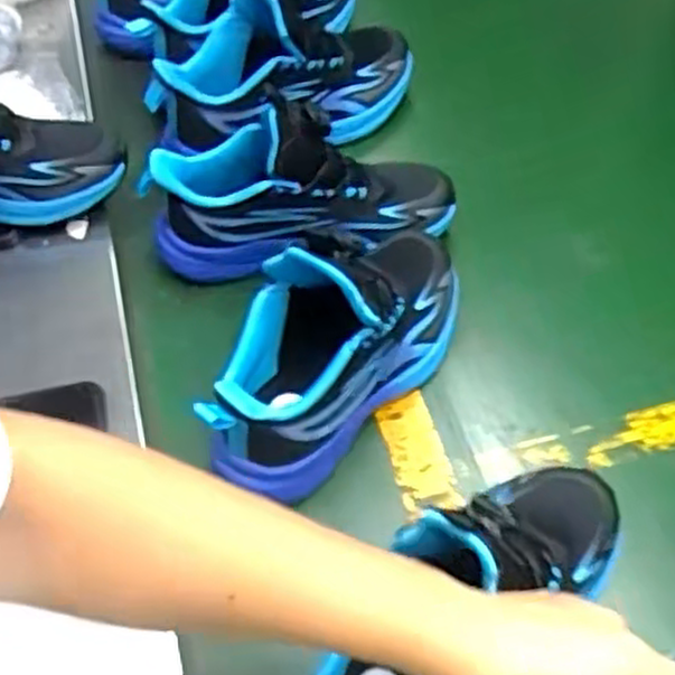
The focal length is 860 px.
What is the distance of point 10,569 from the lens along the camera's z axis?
30.9cm

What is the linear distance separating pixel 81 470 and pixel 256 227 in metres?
0.355

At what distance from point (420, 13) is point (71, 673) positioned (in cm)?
125.6

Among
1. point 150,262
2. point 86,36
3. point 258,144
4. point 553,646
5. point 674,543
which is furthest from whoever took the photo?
point 86,36

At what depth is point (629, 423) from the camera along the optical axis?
0.604 m

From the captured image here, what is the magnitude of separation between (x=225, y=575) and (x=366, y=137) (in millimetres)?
528

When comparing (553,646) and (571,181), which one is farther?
(571,181)

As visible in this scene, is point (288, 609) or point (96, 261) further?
point (96, 261)

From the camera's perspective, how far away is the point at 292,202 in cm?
62.7

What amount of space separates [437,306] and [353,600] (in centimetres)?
31.8

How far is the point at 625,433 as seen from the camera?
0.599 metres

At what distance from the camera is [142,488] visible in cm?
32.2

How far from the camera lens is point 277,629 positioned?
333 millimetres

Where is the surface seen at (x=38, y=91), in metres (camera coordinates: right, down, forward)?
(-0.285, -0.235, 0.800)

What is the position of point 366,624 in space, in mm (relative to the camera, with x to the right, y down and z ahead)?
(11, 108, 333)

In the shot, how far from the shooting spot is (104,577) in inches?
12.49

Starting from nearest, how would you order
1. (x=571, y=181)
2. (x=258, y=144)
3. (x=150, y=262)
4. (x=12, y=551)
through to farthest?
(x=12, y=551)
(x=258, y=144)
(x=150, y=262)
(x=571, y=181)

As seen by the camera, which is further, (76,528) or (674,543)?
(674,543)

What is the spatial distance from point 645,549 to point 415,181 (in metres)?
0.310

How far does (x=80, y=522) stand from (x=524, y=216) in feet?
1.858

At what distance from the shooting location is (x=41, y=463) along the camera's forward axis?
1.026 feet

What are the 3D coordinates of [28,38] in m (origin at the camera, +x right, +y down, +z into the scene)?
(-0.317, -0.307, 0.858)

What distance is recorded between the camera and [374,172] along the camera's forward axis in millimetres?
686
